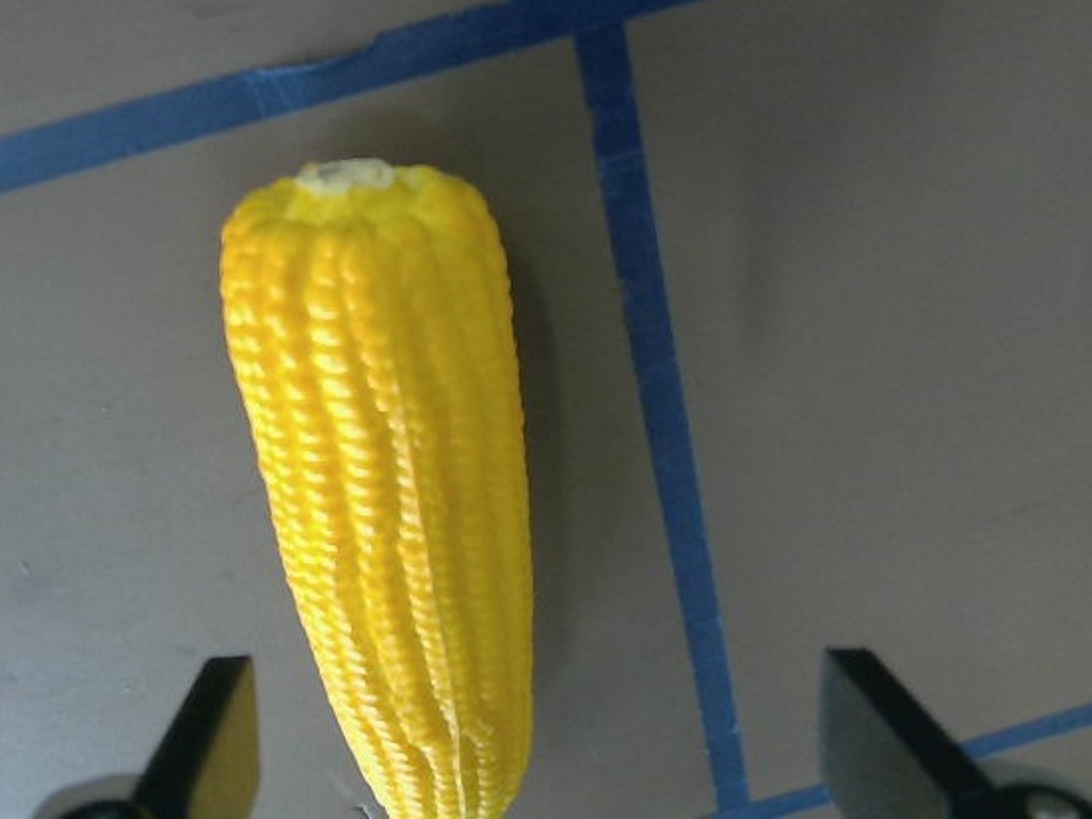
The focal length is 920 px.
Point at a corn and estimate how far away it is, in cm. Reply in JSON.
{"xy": [366, 290], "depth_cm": 14.8}
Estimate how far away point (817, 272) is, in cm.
20.5
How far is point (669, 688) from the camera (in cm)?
25.3
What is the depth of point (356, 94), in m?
0.18
